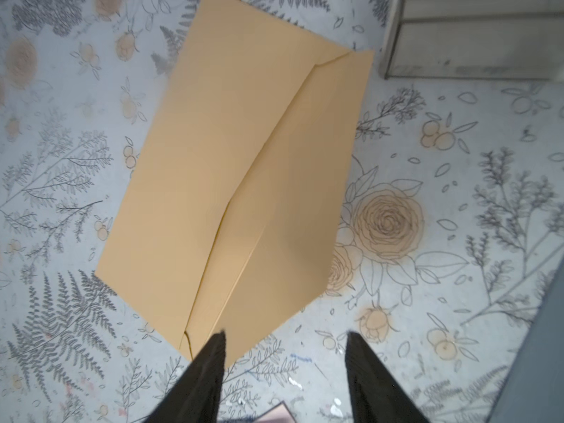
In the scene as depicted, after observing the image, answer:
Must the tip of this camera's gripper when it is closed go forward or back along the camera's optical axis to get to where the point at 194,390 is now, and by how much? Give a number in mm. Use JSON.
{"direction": "back", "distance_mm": 30}

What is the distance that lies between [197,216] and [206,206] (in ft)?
0.034

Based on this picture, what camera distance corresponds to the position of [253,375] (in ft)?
0.532

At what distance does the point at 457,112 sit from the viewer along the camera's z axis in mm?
124

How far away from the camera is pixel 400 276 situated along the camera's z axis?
5.30 inches

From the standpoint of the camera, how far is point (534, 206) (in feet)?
0.382

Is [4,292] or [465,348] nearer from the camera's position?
[465,348]

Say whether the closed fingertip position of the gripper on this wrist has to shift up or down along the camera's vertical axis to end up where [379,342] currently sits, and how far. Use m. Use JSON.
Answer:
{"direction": "down", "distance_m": 0.022}

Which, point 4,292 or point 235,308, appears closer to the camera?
point 235,308

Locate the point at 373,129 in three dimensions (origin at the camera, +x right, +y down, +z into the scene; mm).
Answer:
(53, -44, 135)

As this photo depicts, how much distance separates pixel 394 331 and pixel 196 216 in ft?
0.473

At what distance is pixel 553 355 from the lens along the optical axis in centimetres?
11.6

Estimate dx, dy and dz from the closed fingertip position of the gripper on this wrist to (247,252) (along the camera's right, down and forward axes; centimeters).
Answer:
(-2.5, -2.5, 6.4)

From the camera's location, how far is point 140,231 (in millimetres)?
183

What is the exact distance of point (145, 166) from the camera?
18.0cm

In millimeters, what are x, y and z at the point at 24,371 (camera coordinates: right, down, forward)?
(-243, 140, 227)

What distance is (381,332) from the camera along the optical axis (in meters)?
0.139

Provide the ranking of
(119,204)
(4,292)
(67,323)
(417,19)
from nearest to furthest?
1. (417,19)
2. (119,204)
3. (67,323)
4. (4,292)

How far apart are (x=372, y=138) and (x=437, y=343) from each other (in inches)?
4.48

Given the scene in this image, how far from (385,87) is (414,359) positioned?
0.145 meters

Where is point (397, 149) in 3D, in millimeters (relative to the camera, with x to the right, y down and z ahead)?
(65, -33, 132)

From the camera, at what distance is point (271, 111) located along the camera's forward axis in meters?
0.151

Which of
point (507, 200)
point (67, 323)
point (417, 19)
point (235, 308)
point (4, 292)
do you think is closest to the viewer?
point (417, 19)

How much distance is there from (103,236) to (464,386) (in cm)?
26.3

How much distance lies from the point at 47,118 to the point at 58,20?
0.245 ft

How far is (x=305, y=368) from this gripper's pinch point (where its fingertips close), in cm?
7.3

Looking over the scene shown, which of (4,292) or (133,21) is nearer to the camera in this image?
(133,21)
